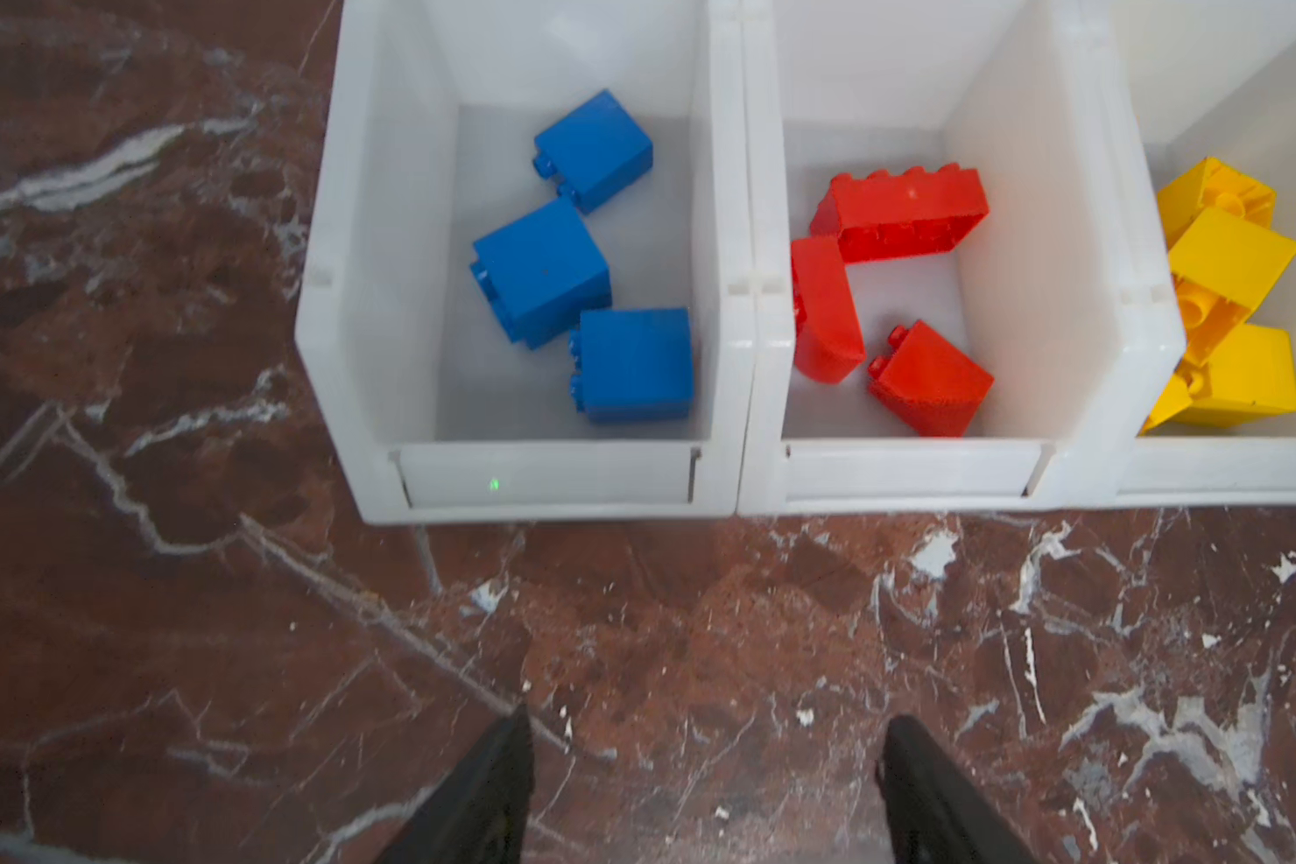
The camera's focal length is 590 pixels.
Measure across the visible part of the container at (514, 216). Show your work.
Actual span ≈ 11.9 cm
Edges: (316, 204), (747, 232)
Apparent span = √((747 − 316)² + (232 − 204)²) = 432 px
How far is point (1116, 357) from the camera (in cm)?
18.1
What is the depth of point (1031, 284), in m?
0.217
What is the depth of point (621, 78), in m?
0.246
